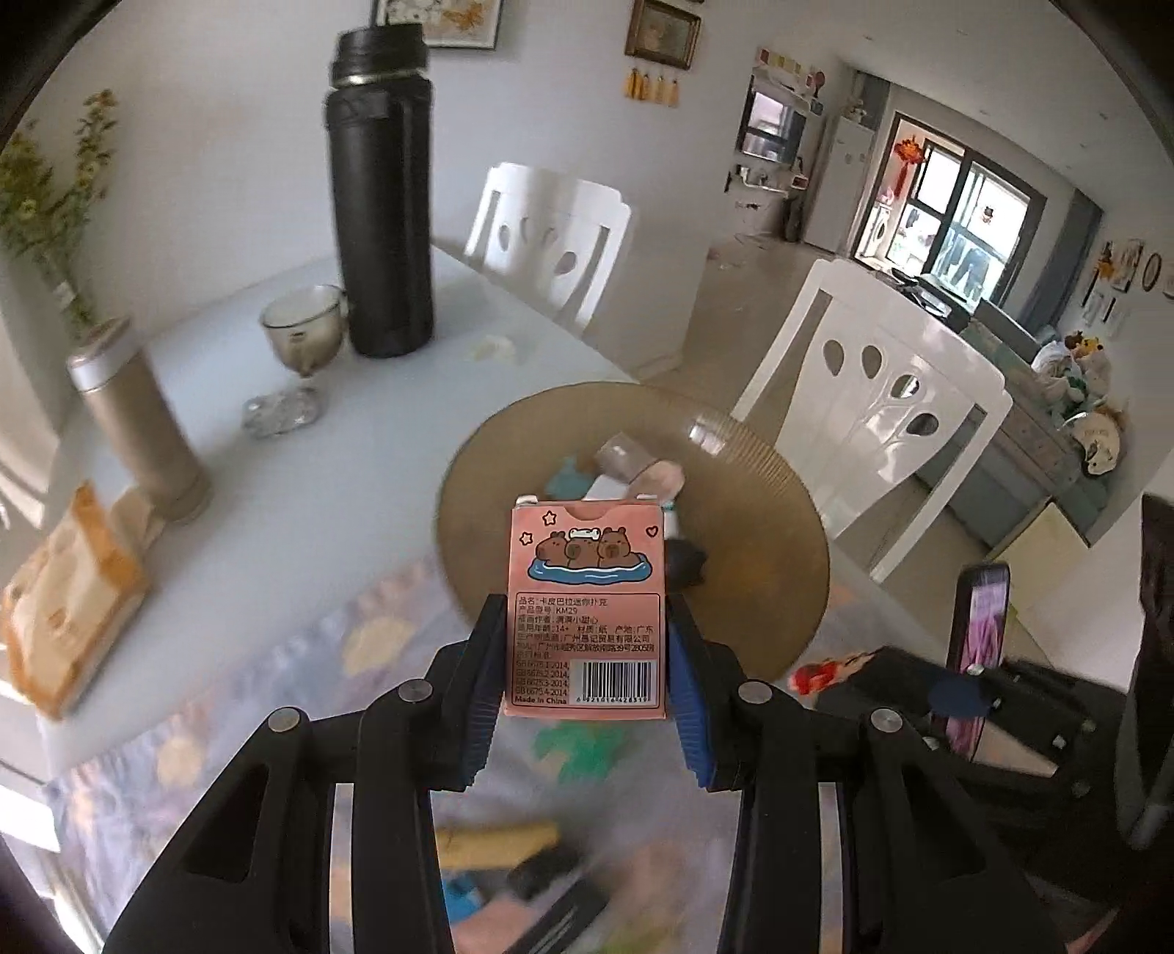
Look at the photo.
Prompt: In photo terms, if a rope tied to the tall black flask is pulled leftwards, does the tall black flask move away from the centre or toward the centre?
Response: away from the centre

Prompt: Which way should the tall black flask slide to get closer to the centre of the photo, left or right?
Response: right

